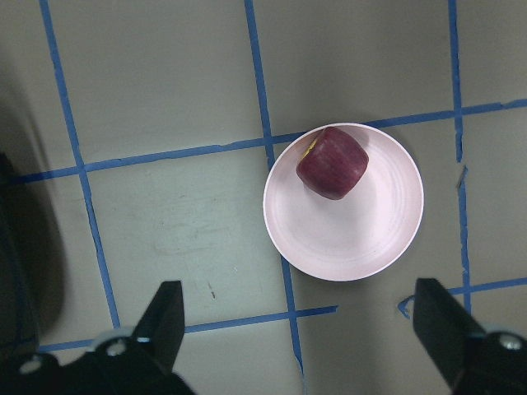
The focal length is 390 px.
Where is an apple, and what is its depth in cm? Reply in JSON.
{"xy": [331, 161], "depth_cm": 40.9}
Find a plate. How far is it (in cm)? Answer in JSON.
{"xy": [355, 239], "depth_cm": 49.7}
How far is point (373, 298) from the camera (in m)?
0.519
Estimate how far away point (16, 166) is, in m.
0.477
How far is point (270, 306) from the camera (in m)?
0.519
